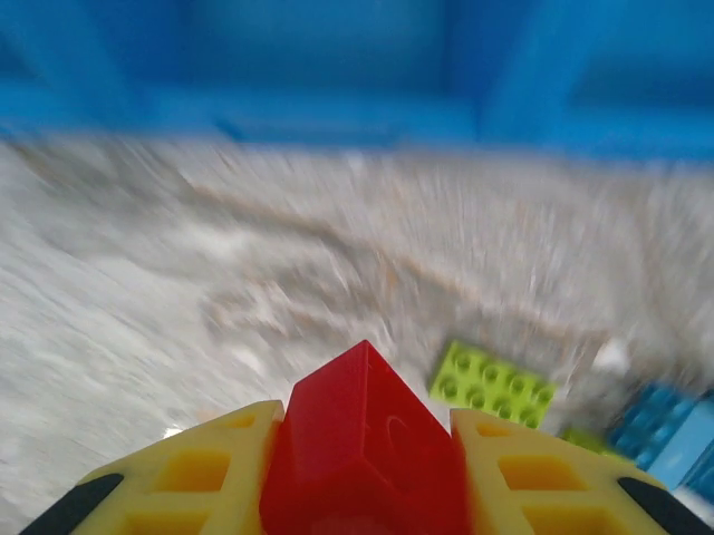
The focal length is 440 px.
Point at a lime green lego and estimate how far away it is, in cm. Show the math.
Position in the image: (472, 379)
Edges: (441, 366), (544, 412)
Span in the image = sqrt((544 - 441)^2 + (412 - 366)^2) = 113 px
True span: about 6.3 cm
Depth = focal length * true span / span in the image = 440 * 6.3 / 113 = 24.5 cm
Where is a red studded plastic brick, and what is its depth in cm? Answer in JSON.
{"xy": [365, 465], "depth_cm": 6.6}
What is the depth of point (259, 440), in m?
0.07
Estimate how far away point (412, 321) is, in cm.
23.4
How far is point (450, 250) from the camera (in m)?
0.23
